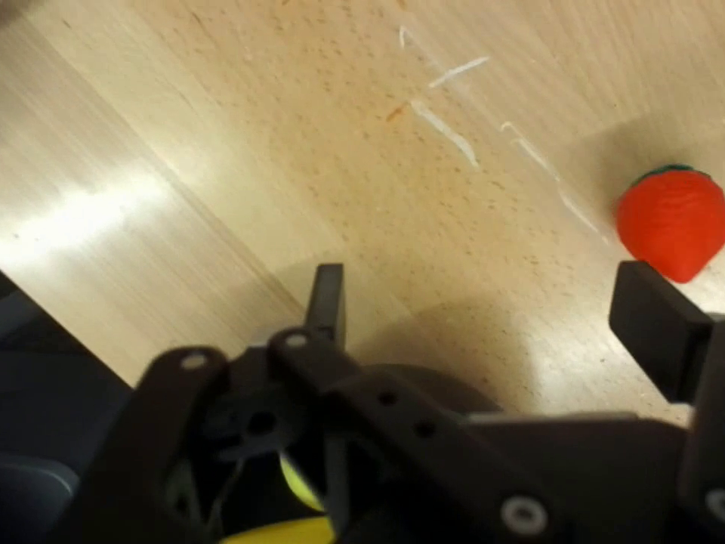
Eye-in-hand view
Which is at a greater distance from the camera, the point at (x=256, y=293) or the point at (x=580, y=279)?
1. the point at (x=256, y=293) 2. the point at (x=580, y=279)
-> 1
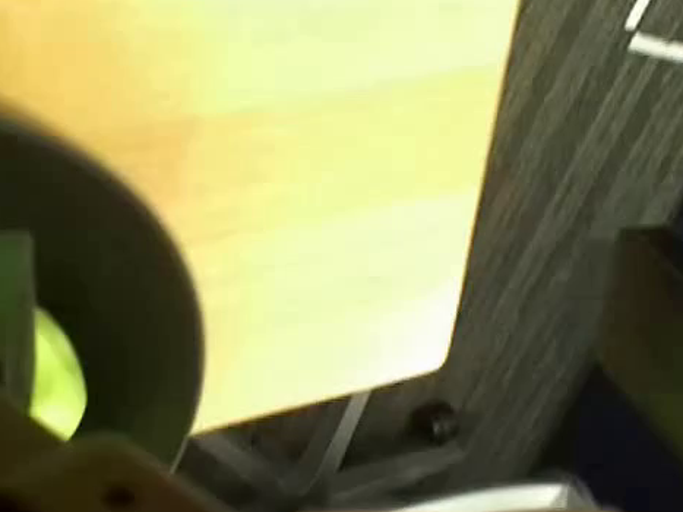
Which is at a greater distance from the camera, the point at (x=266, y=133) or the point at (x=509, y=284)?
1. the point at (x=509, y=284) 2. the point at (x=266, y=133)
-> 1
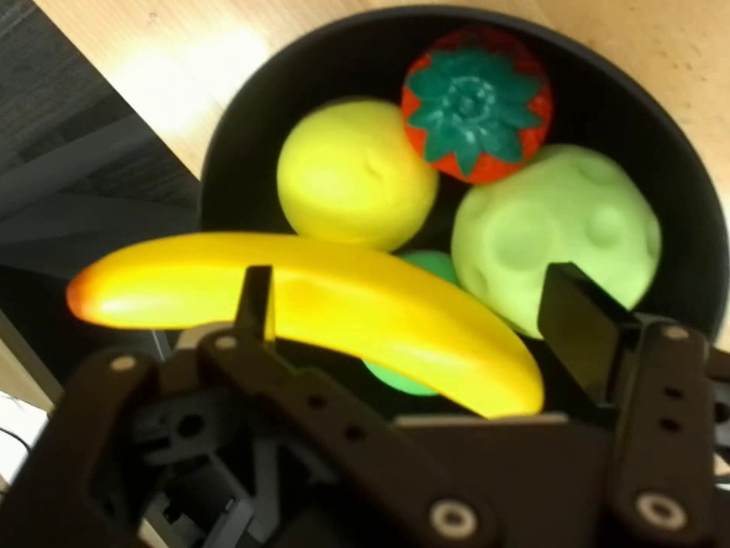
Which is at a greater distance from the camera, the point at (x=491, y=62) or the point at (x=369, y=440)?
1. the point at (x=491, y=62) 2. the point at (x=369, y=440)
-> 1
